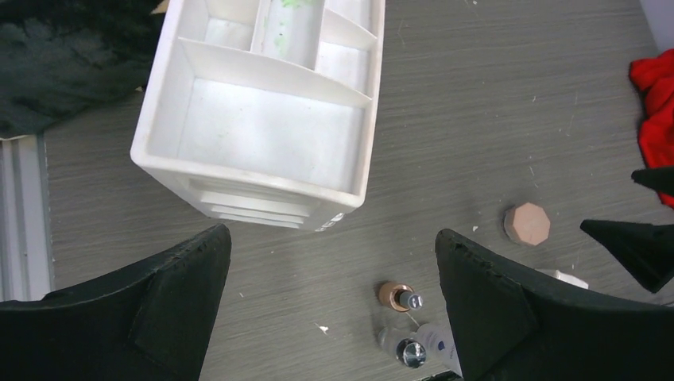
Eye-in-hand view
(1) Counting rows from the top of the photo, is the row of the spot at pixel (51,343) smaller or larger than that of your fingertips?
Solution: Larger
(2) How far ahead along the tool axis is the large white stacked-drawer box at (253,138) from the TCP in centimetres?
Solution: 14.5
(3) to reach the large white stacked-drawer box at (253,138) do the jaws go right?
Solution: No
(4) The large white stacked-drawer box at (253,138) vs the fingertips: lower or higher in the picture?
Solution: Higher
